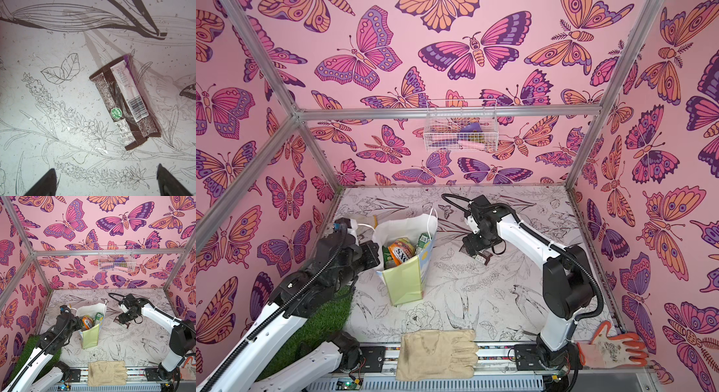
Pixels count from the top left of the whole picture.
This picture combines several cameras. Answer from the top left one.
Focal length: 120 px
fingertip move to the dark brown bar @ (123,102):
Right: 2.6 cm / up: 1.3 cm / forward: 9.5 cm
